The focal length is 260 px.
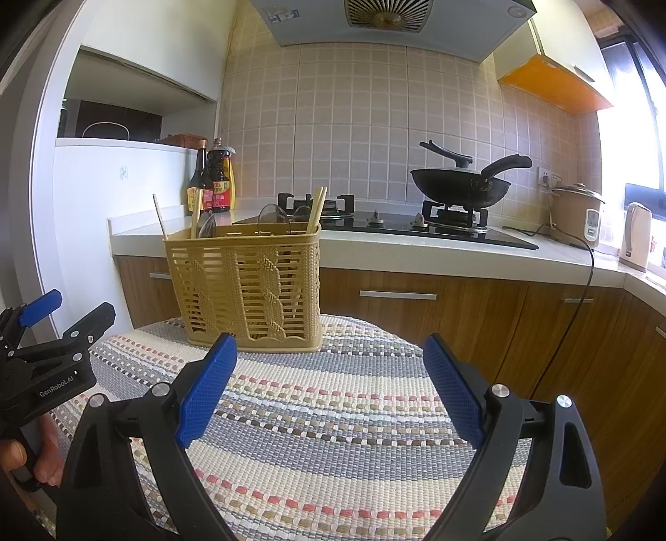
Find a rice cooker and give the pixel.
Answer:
[576,214]

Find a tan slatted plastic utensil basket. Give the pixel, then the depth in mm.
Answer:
(247, 286), 269 mm

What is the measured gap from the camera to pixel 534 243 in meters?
0.572

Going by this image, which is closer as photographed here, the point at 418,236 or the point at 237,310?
the point at 237,310

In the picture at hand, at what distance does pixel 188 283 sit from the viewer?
0.894ft

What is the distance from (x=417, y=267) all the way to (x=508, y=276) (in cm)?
19.5

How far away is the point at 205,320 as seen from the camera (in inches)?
11.41

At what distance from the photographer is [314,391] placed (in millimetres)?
242

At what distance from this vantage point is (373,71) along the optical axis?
802 millimetres

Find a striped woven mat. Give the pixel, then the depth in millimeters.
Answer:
[333, 416], 210 millimeters

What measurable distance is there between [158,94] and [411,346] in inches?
44.91

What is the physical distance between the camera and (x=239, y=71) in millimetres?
838

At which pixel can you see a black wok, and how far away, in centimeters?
[462, 183], 56.1 centimeters

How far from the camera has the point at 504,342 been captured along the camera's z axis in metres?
0.478

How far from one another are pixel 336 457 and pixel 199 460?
0.115 metres

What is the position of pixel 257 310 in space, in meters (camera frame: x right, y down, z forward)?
(-0.085, 0.045, 0.282)

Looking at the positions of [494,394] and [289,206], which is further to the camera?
[289,206]

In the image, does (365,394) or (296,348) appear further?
(296,348)

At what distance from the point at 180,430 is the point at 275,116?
1104 millimetres

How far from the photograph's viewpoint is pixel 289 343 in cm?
29.9

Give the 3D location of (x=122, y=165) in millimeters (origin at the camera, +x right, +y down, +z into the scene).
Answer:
(-566, -284, 476)
